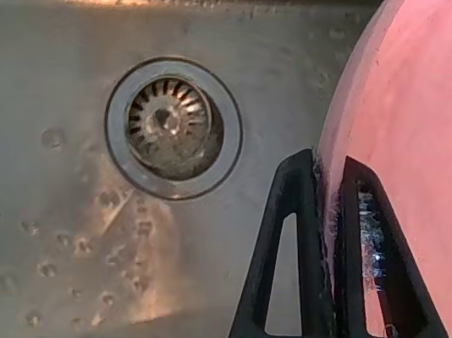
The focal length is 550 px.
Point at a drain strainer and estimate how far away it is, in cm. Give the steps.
Pixel: (172, 113)
Endpoints: (123, 78), (223, 178)
Size in pixels = √((223 − 123)² + (178 − 78)²) = 141 px
True size ≈ 11.1 cm
Depth = focal length × true size / size in pixels = 550 × 11.1 / 141 = 43.3 cm
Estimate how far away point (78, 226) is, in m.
0.399
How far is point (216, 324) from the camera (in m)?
0.450
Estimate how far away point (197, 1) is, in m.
0.445
